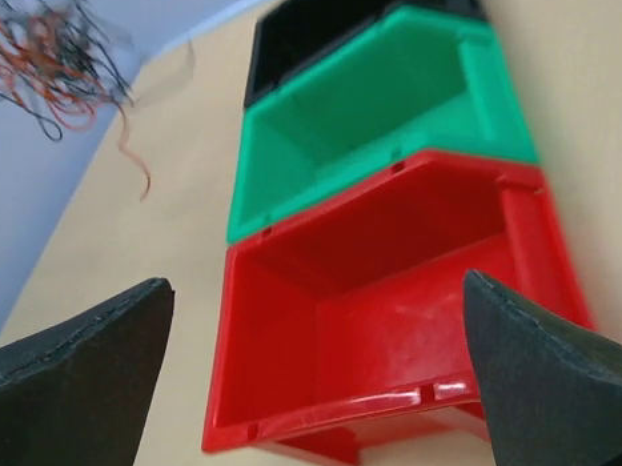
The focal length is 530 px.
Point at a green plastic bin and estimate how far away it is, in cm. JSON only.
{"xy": [421, 81], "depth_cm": 35.8}
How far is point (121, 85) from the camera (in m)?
0.889
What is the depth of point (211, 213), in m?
0.509
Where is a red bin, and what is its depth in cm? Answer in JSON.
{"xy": [341, 350], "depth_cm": 32.7}
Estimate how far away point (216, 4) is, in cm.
79.3
